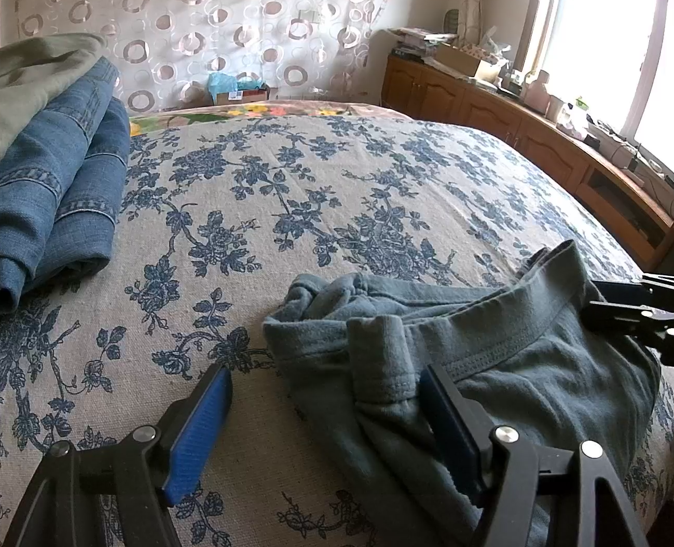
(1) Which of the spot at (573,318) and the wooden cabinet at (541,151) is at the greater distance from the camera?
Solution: the wooden cabinet at (541,151)
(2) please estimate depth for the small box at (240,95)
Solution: 1.422 metres
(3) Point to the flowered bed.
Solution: (333,192)
